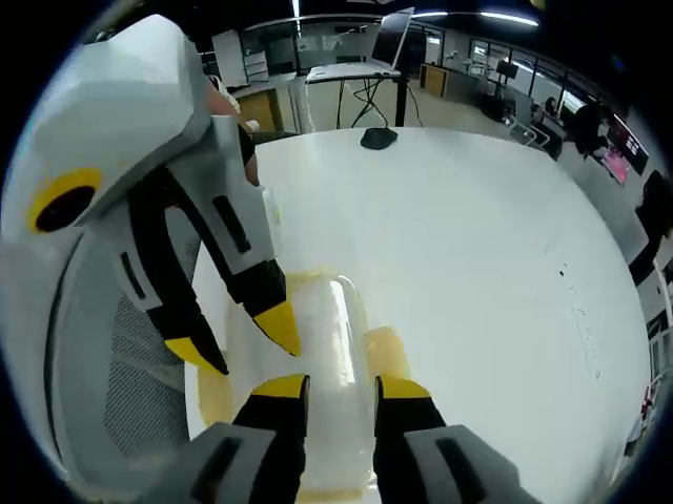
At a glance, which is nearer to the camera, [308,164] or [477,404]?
[477,404]

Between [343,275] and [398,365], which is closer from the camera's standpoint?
[398,365]

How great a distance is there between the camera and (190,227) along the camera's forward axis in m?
0.318

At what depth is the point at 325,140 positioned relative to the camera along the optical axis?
1.494 feet

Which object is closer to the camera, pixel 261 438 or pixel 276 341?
pixel 261 438

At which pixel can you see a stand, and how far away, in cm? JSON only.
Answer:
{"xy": [401, 102], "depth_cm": 63.2}

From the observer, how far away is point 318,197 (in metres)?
0.339

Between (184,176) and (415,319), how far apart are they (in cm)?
23.7

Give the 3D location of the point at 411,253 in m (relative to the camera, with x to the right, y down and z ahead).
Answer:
(0.094, -0.018, 0.275)

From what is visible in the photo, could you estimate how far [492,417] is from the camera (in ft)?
0.514

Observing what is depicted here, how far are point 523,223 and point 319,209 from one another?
373 mm

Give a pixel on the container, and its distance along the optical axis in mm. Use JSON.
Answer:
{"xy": [334, 336], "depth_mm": 224}

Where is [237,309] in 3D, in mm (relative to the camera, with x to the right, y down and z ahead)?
(-122, 51, 245)

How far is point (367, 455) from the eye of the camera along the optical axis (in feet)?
0.509

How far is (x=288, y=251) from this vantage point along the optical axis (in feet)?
0.937

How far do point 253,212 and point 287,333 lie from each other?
6.7 cm

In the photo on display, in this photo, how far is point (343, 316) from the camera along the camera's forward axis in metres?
0.235

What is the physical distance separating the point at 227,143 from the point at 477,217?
363 millimetres

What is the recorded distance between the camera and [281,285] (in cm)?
10.4
